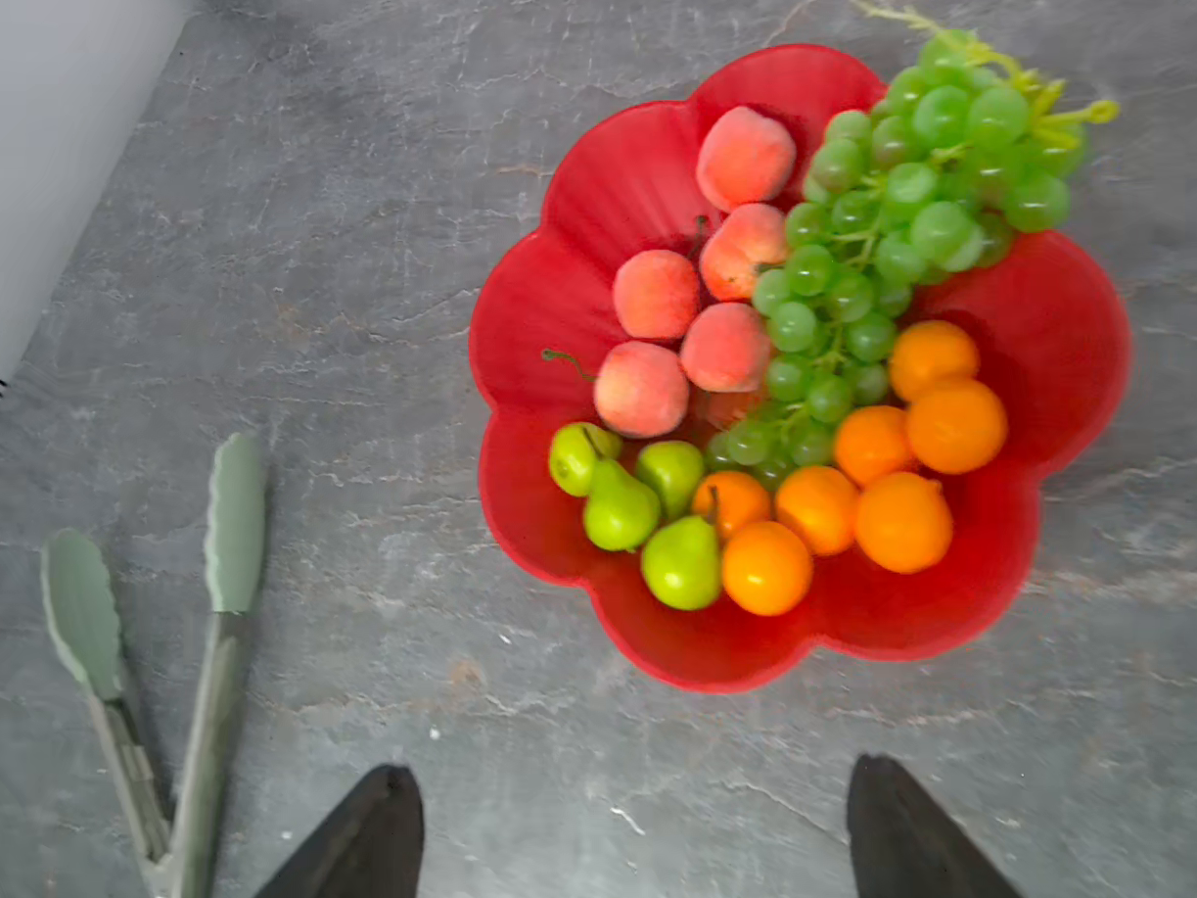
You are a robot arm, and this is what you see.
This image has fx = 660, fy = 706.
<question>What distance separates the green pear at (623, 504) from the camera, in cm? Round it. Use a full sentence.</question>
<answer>Seen from the camera, the green pear at (623, 504) lies at a depth of 26 cm.</answer>
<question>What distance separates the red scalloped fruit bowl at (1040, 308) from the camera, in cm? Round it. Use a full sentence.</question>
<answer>Seen from the camera, the red scalloped fruit bowl at (1040, 308) lies at a depth of 24 cm.</answer>
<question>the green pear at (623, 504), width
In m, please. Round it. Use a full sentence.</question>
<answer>To grasp the green pear at (623, 504), the gripper must open about 0.03 m.</answer>
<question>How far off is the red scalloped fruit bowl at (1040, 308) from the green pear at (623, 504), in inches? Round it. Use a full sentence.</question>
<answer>From the green pear at (623, 504) to the red scalloped fruit bowl at (1040, 308) it is 7 in.</answer>
